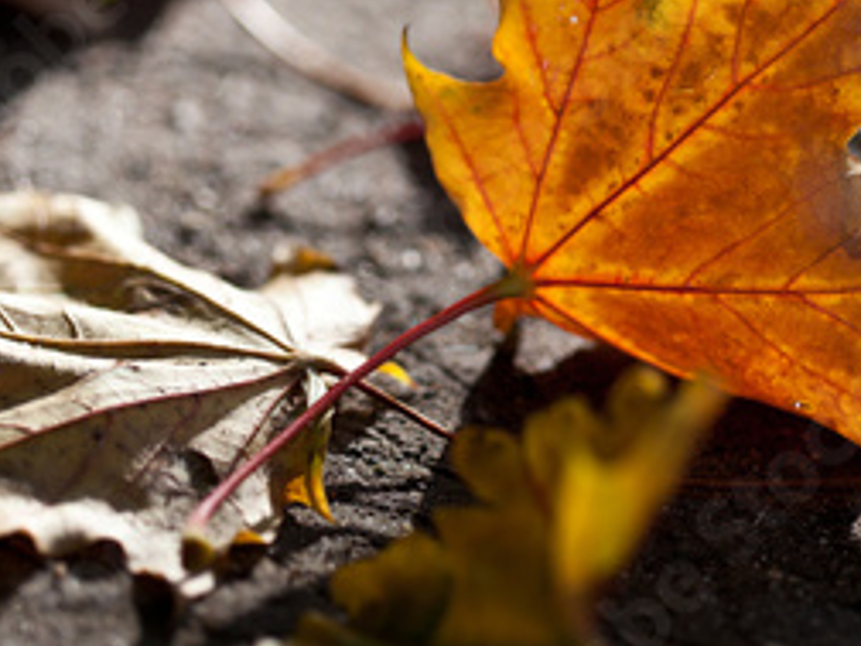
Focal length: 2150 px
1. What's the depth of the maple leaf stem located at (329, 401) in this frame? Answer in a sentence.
In this image, the depth of the maple leaf stem located at (329, 401) is roughly 288 mm.
